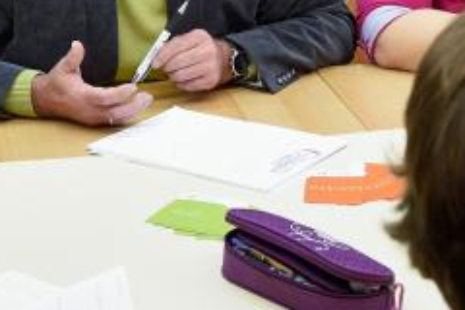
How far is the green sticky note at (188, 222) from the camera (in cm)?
200.8
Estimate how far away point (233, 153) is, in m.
2.275
